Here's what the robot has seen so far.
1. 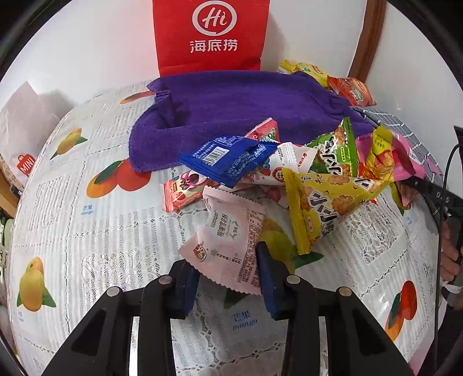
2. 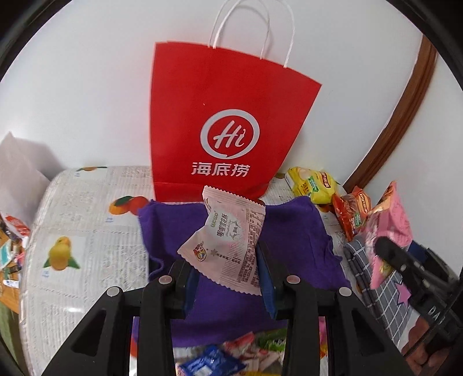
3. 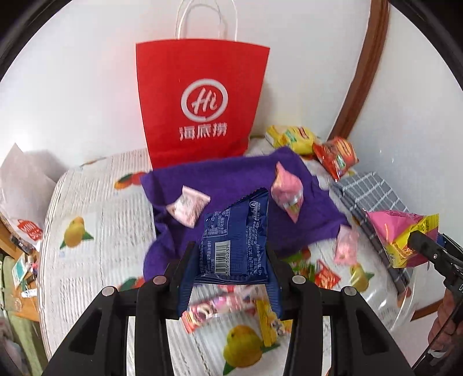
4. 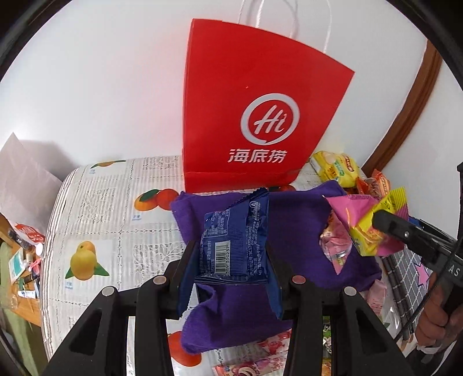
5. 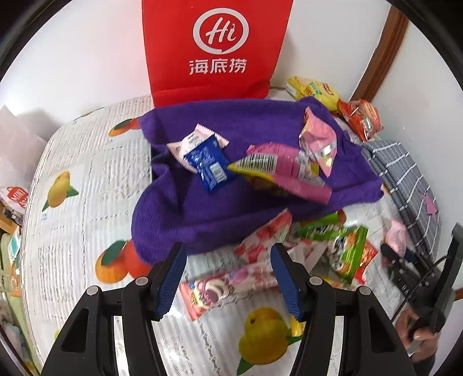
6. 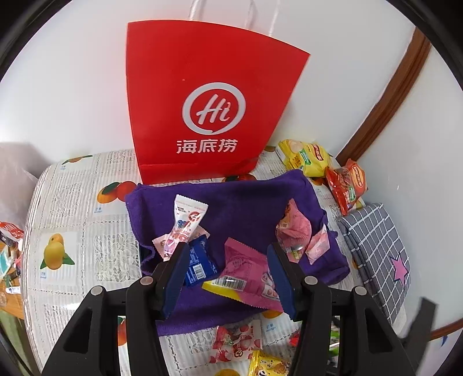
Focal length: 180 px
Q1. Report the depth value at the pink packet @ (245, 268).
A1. around 19.6 centimetres

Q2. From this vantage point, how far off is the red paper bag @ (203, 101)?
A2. around 19.6 centimetres

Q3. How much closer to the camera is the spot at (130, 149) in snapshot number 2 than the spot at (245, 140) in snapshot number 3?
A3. 5.2 centimetres

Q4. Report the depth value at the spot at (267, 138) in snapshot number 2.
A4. around 25.5 centimetres

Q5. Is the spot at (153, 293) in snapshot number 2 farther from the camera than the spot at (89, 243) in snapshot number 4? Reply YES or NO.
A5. NO

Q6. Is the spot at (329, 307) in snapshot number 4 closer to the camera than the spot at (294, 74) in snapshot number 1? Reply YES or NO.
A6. YES

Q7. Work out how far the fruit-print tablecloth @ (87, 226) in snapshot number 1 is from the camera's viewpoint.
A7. around 13.0 centimetres

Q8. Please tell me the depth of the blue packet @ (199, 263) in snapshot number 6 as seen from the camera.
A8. around 22.9 centimetres

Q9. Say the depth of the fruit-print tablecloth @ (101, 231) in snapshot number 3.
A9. around 25.7 centimetres

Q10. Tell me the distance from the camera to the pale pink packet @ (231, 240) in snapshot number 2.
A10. around 11.0 centimetres

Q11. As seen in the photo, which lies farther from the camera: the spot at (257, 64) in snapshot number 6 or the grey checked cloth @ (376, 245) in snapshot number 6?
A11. the grey checked cloth @ (376, 245) in snapshot number 6

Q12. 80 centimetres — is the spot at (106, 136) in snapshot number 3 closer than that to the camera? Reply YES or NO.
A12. YES

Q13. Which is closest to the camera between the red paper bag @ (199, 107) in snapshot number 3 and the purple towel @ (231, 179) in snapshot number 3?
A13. the red paper bag

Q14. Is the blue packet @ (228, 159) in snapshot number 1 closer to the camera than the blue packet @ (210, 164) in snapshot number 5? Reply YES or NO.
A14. YES

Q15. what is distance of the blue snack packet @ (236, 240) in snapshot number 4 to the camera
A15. around 10.6 centimetres

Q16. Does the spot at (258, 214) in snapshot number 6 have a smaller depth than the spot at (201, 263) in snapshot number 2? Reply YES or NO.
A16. NO

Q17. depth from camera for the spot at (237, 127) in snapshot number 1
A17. around 16.5 centimetres

